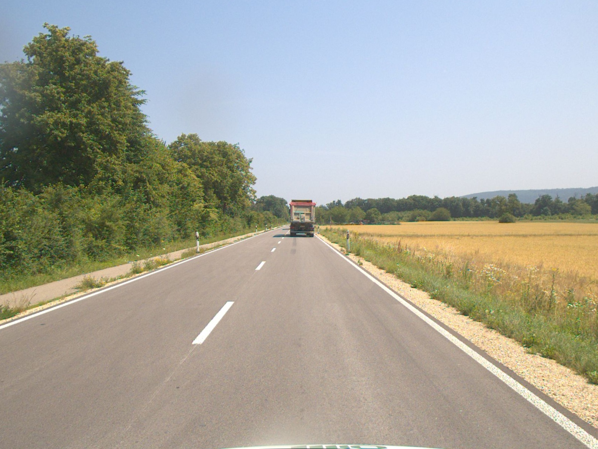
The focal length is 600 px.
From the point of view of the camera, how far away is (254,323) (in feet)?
30.1

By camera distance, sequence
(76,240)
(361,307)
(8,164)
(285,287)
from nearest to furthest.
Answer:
(361,307) < (285,287) < (76,240) < (8,164)

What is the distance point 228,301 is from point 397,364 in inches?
218

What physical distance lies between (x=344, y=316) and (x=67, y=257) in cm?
1713

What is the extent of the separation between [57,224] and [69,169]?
1170 centimetres

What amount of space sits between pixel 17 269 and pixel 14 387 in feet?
49.6

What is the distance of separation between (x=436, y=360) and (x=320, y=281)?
9173 millimetres

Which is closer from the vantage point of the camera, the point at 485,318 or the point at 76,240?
the point at 485,318

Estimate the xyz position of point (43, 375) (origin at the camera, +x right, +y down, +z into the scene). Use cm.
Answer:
(-269, 151, 640)

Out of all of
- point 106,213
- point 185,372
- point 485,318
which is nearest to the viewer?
point 185,372

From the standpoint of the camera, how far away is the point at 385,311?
10548mm

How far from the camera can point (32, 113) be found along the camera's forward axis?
106ft

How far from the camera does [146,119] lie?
149 feet

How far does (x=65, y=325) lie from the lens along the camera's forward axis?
9.62 meters

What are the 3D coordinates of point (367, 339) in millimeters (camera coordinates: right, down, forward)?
(914, 1452, 7999)

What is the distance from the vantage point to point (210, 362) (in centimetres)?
660

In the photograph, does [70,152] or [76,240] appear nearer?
[76,240]

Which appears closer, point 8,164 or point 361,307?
point 361,307

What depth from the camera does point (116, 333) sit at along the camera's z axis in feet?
28.4

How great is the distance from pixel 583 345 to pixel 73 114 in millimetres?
30227

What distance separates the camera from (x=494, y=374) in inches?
245

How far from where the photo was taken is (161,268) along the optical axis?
22623mm

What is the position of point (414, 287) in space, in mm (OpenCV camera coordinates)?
(2966, 1543, 15474)
